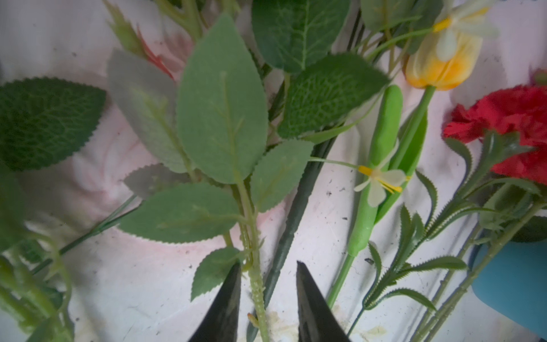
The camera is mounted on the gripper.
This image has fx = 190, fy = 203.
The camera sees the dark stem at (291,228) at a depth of 11.7 centimetres.
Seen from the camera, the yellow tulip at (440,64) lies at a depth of 10.9 centimetres.
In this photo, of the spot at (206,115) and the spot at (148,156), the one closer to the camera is the spot at (206,115).
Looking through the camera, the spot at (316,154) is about 11.0 centimetres away.
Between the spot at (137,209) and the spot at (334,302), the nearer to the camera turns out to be the spot at (137,209).
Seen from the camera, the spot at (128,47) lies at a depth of 8.1 centimetres.
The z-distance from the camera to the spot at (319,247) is 14.2 centimetres.
